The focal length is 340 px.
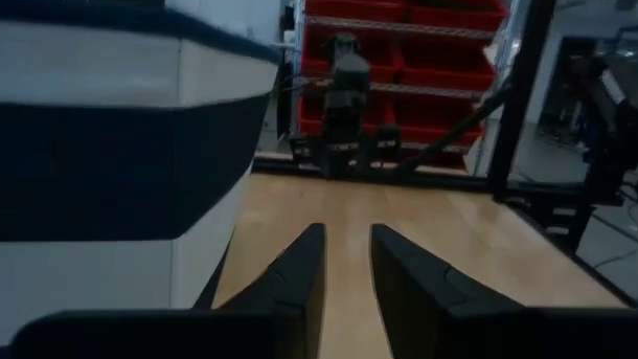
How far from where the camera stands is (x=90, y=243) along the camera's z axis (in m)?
0.151

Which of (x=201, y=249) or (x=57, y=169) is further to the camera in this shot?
(x=201, y=249)

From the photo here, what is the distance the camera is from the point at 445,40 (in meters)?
2.004

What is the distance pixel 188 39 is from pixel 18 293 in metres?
0.136

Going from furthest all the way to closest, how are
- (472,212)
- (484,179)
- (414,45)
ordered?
(414,45)
(484,179)
(472,212)

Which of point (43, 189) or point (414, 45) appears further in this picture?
point (414, 45)

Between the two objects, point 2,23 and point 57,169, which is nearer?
point 2,23

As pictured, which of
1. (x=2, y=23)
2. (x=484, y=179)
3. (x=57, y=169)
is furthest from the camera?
(x=484, y=179)

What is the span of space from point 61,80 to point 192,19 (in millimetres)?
52

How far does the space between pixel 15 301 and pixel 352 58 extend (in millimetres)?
564

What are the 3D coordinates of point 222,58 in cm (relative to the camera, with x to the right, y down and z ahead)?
(-4.6, -5.8, 16.1)

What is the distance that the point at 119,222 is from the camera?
151 mm

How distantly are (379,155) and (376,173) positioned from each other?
19.8 cm

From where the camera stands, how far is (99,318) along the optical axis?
0.116 ft

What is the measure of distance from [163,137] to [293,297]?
108 mm

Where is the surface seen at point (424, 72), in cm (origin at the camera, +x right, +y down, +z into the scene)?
(61.4, -62.3, 197.5)

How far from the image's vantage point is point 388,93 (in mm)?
2049

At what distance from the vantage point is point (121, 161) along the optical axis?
0.141 meters

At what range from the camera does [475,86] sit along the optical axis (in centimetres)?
202.4

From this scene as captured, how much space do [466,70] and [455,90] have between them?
0.598ft

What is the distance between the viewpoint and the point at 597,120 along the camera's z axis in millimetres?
755

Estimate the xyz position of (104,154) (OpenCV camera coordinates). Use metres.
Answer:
(-0.088, -0.010, 0.137)

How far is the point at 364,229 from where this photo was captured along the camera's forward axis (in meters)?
0.530
